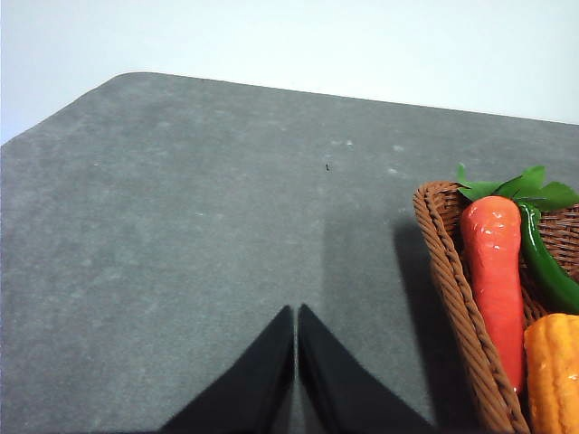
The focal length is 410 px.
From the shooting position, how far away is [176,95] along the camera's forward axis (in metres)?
0.643

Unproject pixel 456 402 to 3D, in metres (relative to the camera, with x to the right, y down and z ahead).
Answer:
(0.091, 0.110, 0.243)

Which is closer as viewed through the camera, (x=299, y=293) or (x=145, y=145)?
(x=299, y=293)

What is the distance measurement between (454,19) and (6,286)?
68.5 centimetres

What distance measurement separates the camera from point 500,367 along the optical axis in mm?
185

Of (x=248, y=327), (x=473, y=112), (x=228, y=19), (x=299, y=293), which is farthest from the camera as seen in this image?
(x=473, y=112)

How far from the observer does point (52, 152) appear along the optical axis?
0.440 metres

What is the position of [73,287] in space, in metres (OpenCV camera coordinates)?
(-0.157, 0.049, 0.285)

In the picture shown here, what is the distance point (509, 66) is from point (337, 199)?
47.4cm

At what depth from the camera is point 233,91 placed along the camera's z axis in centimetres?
69.2

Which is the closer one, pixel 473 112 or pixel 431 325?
pixel 431 325

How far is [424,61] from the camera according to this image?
0.695 m

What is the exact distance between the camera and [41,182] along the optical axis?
1.278 ft

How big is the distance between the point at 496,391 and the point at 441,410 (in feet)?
0.237

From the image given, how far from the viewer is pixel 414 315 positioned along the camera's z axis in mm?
299

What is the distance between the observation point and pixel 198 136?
0.518 meters

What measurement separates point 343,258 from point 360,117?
36.4cm

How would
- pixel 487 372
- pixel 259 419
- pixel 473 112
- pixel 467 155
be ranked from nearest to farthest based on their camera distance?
pixel 259 419
pixel 487 372
pixel 467 155
pixel 473 112

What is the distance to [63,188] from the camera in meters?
0.385

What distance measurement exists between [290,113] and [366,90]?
174 millimetres

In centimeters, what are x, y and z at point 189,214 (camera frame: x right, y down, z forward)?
(-10.1, -0.1, 37.3)

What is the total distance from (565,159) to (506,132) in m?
0.105
